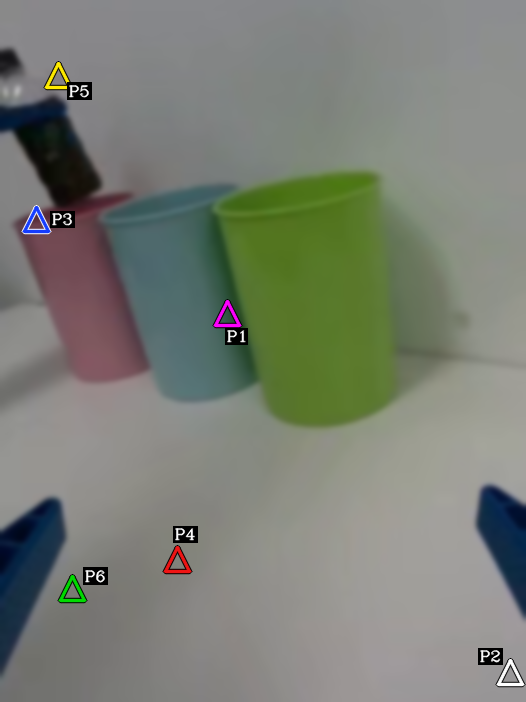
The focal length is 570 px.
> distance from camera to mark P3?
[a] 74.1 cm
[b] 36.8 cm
a
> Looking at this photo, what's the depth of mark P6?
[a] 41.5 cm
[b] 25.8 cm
a
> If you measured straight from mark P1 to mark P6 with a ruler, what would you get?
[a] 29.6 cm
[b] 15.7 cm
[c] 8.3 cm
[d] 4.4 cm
a
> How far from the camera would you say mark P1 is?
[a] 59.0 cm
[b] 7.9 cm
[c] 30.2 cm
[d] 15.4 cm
a
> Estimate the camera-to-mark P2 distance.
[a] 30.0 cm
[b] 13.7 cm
a
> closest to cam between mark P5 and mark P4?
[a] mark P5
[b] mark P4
b
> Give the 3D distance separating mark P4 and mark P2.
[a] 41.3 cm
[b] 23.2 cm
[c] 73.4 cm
b
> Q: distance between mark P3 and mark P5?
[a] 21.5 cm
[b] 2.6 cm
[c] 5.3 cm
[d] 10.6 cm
a
